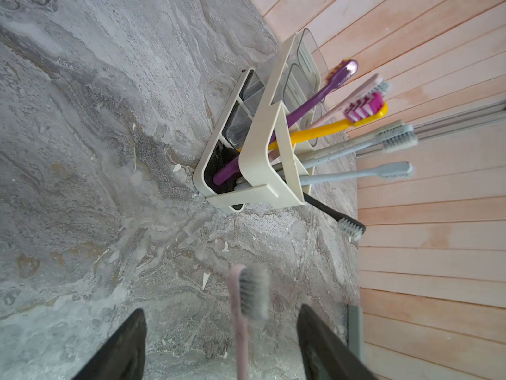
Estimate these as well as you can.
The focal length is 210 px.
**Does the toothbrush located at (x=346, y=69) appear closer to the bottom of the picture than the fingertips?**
no

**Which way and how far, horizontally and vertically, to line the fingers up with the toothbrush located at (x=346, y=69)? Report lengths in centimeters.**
10.6 cm right, then 9.5 cm up

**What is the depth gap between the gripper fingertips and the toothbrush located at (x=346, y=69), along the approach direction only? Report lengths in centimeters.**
14.5 cm

